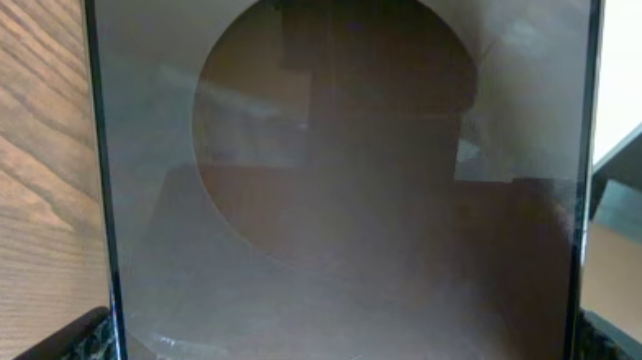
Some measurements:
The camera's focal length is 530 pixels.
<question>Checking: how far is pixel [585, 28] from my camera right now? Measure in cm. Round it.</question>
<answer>7 centimetres</answer>
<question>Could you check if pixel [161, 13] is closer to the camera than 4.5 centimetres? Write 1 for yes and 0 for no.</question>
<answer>0</answer>
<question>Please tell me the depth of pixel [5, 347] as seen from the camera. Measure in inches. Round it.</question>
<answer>14 inches</answer>
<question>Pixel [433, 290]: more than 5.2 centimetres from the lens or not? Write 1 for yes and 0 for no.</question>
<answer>1</answer>
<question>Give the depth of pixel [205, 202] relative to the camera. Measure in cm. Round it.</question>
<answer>9 centimetres</answer>
